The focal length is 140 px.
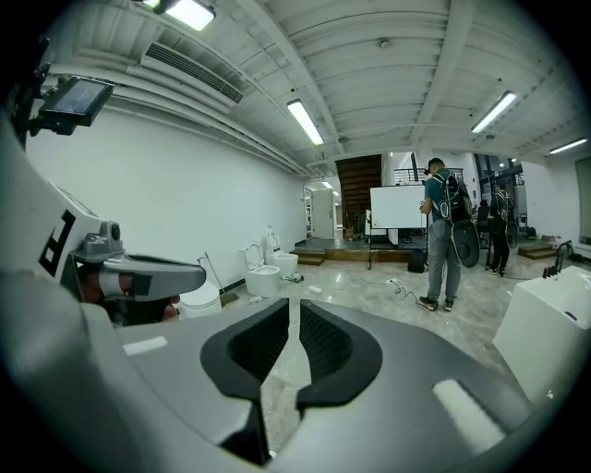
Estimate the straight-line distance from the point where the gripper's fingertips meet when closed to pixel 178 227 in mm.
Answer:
1955

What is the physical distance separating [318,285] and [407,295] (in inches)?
53.10

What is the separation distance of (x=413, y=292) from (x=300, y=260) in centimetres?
241.9

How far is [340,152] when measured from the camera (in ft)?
10.573

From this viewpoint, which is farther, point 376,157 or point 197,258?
point 376,157

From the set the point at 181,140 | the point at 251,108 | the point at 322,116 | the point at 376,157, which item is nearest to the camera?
the point at 181,140

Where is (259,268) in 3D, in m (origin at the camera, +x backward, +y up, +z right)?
(-2.009, -0.563, -0.567)

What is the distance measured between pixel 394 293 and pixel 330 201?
13.497ft

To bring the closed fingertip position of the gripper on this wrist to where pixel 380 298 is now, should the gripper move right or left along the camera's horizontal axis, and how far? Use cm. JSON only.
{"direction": "right", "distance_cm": 110.0}

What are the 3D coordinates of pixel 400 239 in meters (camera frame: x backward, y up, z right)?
(-3.636, -0.266, 3.094)

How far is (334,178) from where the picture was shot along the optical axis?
5143 mm

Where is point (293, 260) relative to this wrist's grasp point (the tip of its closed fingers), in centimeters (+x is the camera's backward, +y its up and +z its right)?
(-241.9, -50.1, -7.6)

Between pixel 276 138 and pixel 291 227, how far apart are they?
7.690 ft

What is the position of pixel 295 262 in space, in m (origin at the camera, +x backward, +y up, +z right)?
(-2.595, -0.605, -0.032)

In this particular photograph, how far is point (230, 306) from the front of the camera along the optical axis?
5.298ft

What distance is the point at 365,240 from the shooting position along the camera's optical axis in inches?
161.59

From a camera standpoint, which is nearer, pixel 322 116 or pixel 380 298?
pixel 380 298

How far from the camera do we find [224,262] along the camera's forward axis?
2.036m

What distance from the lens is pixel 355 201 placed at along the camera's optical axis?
4824 mm

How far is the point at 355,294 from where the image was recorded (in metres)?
1.786

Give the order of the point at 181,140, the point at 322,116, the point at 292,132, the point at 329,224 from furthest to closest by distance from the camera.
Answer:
the point at 329,224, the point at 292,132, the point at 322,116, the point at 181,140

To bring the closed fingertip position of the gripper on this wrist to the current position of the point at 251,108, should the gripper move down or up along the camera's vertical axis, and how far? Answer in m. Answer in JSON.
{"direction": "up", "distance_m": 1.901}

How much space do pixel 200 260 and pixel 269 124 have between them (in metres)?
2.486

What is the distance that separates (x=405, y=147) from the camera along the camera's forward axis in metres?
2.399

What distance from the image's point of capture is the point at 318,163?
11.070 ft

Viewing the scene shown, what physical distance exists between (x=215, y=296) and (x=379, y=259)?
3.249 m

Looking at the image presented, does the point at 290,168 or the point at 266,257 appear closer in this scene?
the point at 266,257
